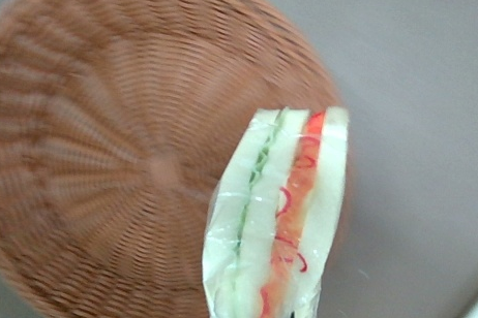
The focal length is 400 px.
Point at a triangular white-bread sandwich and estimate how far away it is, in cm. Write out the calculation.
Location: (276, 205)
Endpoints: (204, 247), (321, 273)
Apparent size = √((321 - 204)² + (273 - 247)²) = 120 px
True size ≈ 4.3 cm
Depth = focal length × true size / apparent size = 400 × 4.3 / 120 = 14.3 cm
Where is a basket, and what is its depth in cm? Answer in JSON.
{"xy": [115, 85], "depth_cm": 32.0}
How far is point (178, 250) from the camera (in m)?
0.344
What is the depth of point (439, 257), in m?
0.349
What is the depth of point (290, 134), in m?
0.172
